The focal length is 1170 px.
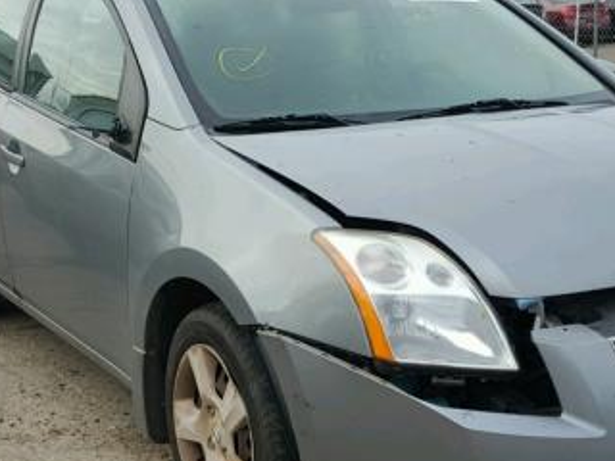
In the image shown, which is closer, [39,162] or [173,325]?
[173,325]

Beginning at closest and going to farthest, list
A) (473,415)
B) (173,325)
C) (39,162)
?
(473,415), (173,325), (39,162)

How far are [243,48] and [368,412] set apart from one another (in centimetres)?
151

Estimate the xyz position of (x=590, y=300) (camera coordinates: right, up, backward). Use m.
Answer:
(0.63, -0.16, -2.58)

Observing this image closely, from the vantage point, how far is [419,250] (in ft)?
8.59

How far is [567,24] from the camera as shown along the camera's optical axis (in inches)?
1008

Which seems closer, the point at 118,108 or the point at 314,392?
the point at 314,392

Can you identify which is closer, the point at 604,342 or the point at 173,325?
the point at 604,342

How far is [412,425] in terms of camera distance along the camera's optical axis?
2.48 metres

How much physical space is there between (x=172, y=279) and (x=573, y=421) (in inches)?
48.7

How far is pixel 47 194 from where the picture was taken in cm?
400

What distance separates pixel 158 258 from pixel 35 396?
160cm

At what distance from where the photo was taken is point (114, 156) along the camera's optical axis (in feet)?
11.7

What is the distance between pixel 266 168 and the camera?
3.03 meters

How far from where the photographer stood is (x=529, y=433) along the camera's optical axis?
7.84 feet

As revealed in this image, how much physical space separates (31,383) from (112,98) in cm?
153

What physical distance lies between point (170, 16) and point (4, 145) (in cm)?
98

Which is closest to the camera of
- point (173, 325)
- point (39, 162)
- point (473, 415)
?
point (473, 415)

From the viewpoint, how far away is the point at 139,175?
11.2 ft

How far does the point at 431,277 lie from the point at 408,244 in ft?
0.33

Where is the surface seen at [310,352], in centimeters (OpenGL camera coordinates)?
(1, -28, -267)

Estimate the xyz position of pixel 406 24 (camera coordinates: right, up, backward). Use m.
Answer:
(0.34, 0.70, -3.99)

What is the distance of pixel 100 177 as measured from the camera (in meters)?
3.62
